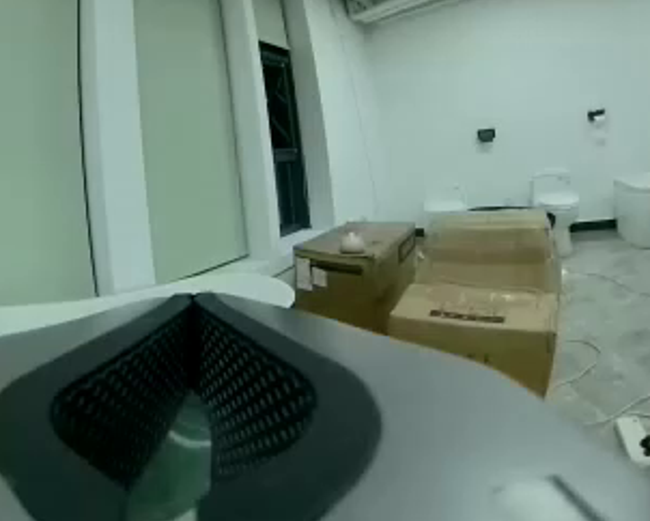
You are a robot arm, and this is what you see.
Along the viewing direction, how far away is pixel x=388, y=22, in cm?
304.4
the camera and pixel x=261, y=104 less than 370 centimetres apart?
Yes
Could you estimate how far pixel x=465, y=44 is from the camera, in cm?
284.9
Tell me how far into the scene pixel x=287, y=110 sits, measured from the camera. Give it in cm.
245.0
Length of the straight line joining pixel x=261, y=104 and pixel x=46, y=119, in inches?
47.7
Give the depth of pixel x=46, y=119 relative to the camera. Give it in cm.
86.6
